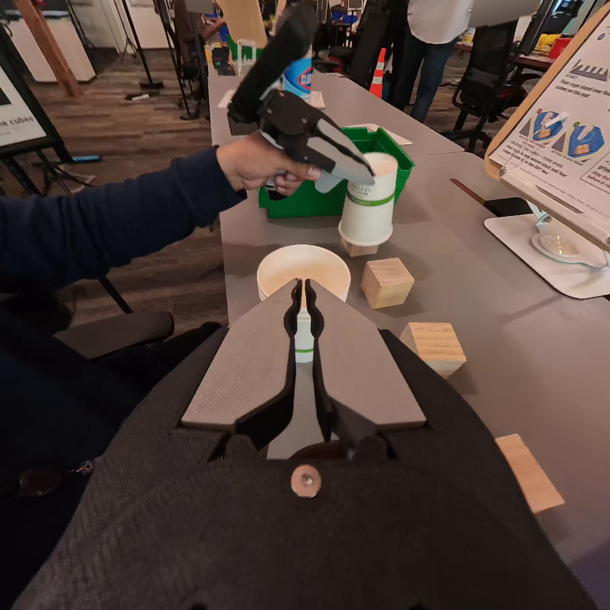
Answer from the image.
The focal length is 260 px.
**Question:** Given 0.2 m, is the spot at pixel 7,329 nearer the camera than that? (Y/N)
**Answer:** N

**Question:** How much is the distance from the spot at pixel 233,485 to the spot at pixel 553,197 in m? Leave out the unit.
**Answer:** 0.538

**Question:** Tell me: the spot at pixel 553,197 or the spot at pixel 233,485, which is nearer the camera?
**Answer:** spot at pixel 233,485

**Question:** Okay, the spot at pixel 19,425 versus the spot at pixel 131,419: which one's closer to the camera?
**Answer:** spot at pixel 131,419

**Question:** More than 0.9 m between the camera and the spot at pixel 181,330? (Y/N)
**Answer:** Y

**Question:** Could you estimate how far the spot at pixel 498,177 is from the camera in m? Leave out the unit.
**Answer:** 0.449

